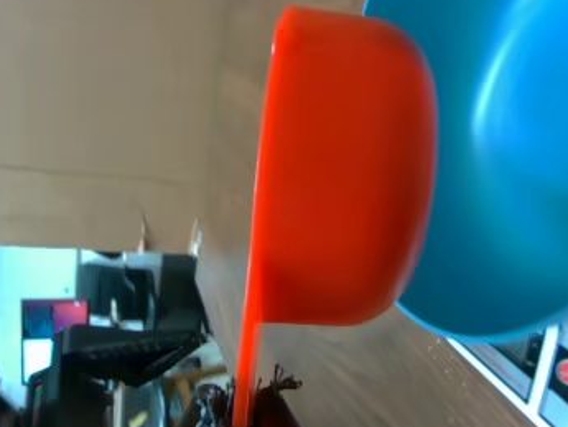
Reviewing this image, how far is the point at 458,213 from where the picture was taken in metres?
0.251

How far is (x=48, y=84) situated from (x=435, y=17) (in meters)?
0.763

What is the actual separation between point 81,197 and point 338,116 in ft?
3.034

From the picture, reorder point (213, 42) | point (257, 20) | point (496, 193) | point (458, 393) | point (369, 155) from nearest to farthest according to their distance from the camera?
point (369, 155) → point (496, 193) → point (458, 393) → point (257, 20) → point (213, 42)

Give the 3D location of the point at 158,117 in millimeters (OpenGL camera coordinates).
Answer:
(-221, 168, -931)

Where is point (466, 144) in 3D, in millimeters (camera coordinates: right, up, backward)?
(86, 33, -259)

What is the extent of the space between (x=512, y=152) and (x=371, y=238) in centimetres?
17.8

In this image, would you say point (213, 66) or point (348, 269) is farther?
point (213, 66)

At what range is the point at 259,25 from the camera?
0.739 meters

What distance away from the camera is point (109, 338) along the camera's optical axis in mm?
302

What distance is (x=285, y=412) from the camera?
8.2 cm

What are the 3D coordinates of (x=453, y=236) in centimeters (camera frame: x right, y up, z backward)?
(7.5, -1.0, -24.2)

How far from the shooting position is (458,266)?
22.7cm

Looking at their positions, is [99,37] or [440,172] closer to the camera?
[440,172]

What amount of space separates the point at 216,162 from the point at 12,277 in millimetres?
2850

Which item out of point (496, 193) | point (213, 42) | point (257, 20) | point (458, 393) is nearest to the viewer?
point (496, 193)

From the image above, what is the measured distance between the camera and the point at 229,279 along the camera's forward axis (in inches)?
31.61

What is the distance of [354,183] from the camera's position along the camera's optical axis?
8.9cm

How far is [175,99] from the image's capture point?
0.929 meters

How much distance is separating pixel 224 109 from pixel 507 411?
698 millimetres

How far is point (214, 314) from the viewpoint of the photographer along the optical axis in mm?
875

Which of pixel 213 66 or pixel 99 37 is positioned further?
pixel 213 66

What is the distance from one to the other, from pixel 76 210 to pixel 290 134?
0.932 m
